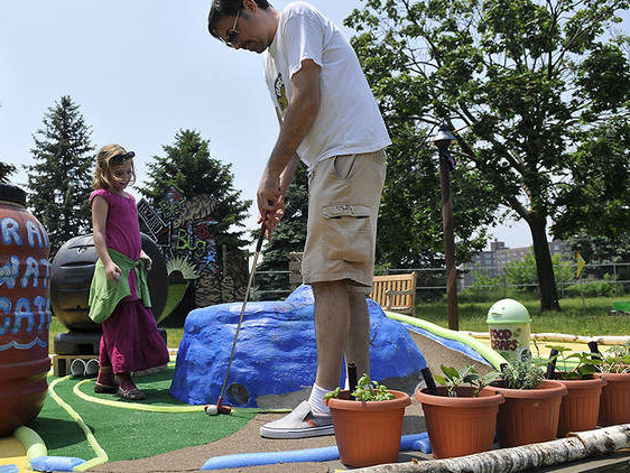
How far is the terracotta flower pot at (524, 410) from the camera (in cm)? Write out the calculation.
Opposite edges: (491, 387), (566, 387)
Actual size: about 26.8 cm
Size in pixels = 566 - 491 = 75 px
Focal length: about 580 px
Distance = focal length * actual size / size in pixels = 580 * 26.8 / 75 = 207.3 cm
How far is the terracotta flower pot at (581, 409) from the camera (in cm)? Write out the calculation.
Opposite edges: (577, 379), (577, 432)
Actual size: about 20.5 cm
Size in pixels = 432 - 379 = 53 px
Distance = focal length * actual size / size in pixels = 580 * 20.5 / 53 = 224.3 cm
